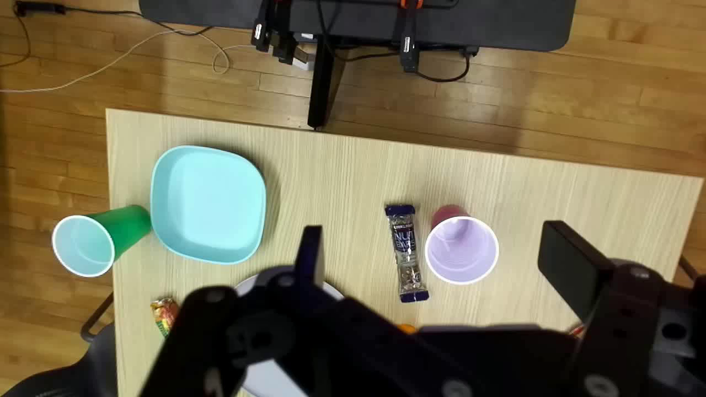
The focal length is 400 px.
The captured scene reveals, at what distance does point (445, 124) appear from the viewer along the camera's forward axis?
1369 mm

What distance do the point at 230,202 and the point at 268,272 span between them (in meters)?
0.133

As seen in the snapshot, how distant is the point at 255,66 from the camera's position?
1340 millimetres

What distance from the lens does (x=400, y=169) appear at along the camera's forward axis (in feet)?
2.045

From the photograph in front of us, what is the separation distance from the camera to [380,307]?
67.4 cm

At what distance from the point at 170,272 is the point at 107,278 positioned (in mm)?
1083

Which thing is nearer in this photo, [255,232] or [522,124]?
[255,232]

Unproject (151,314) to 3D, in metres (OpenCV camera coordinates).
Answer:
(-0.364, 0.207, 0.722)

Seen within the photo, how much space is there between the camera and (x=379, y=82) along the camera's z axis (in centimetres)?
136.3

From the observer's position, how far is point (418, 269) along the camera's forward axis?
25.56 inches

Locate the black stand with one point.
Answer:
(491, 25)

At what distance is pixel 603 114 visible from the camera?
1319mm

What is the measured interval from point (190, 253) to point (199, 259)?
2.1cm

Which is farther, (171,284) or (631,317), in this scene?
(171,284)

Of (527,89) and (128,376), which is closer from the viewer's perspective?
(128,376)

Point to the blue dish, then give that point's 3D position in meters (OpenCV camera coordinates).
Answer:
(210, 204), at (-0.239, 0.010, 0.663)

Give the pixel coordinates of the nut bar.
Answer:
(407, 255)

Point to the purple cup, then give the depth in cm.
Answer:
(463, 250), 59.2 cm

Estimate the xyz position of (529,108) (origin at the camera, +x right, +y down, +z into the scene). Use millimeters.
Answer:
(572, -297, 1336)

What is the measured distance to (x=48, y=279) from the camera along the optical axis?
1.588 metres

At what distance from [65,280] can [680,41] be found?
90.72 inches
